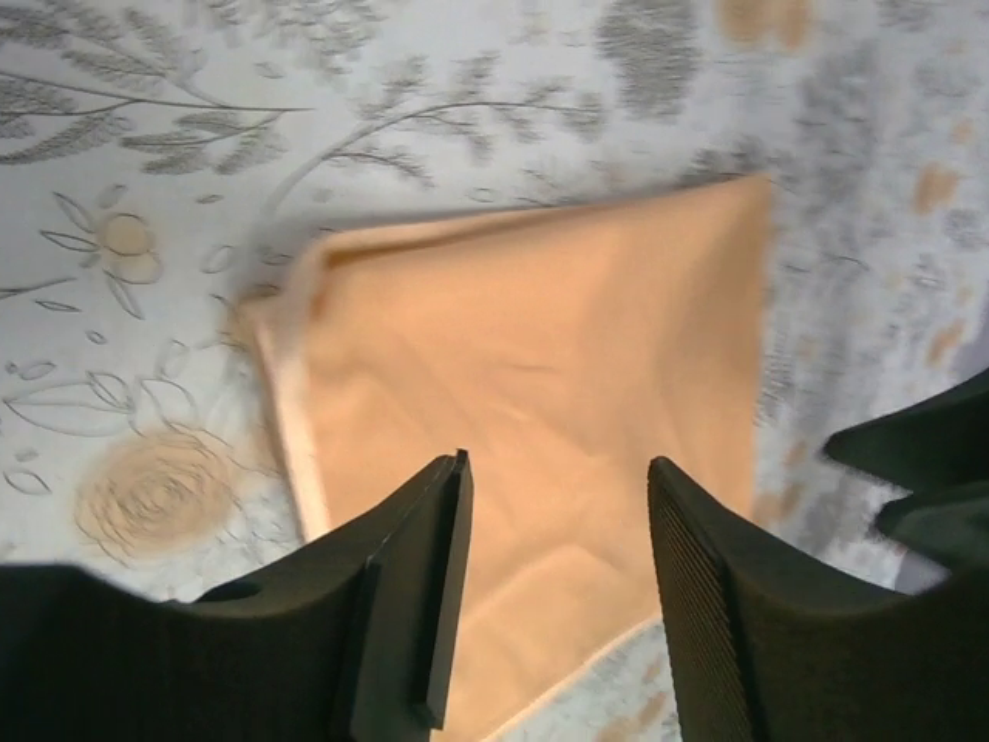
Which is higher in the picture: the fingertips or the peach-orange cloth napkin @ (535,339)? The peach-orange cloth napkin @ (535,339)
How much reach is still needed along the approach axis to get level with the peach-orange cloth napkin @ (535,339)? Around 9.5 cm
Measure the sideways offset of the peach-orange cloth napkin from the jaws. Left by 0.9 cm
